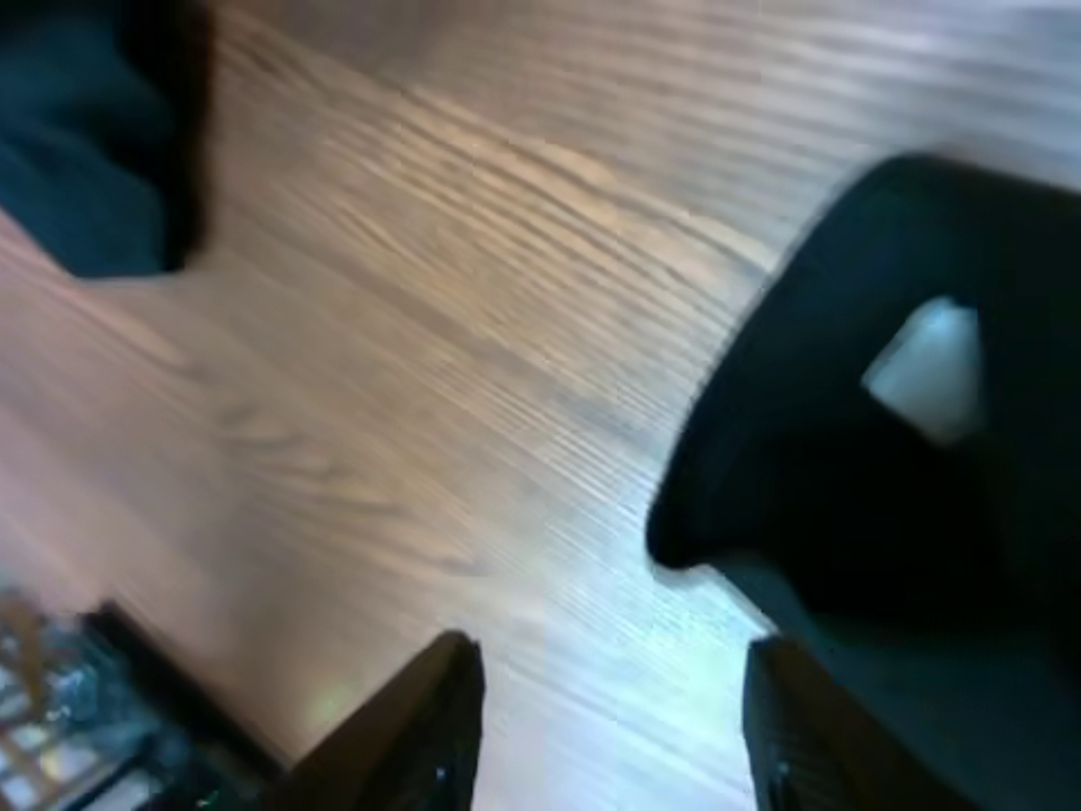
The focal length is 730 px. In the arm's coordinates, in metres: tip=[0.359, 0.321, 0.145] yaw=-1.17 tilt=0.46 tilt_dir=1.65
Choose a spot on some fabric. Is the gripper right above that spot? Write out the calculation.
Fabric: pixel (48, 86)
Where the gripper would land: (816, 400)
Gap right in the picture ≈ -0.317 m
Gap up in the picture ≈ 0.101 m
Picture right, in the arm's axes = (cos(yaw), sin(yaw)) = (cos(-1.17), sin(-1.17)) = (0.390, -0.921)
Picture up, in the arm's axes = (-sin(yaw), cos(yaw)) = (0.921, 0.390)
Move = gap right × picture right + gap up × picture up = -0.317 × (0.390, -0.921) + 0.101 × (0.921, 0.390) = (-0.031, 0.331) m
Target = tip + move = (0.359, 0.321) + (-0.031, 0.331) = (0.328, 0.652) m
Distance to move = √((-0.031)² + 0.331²) = 0.332 m
Lined up (within 0.02 m)? 0.332 ≥ 0.02, so no
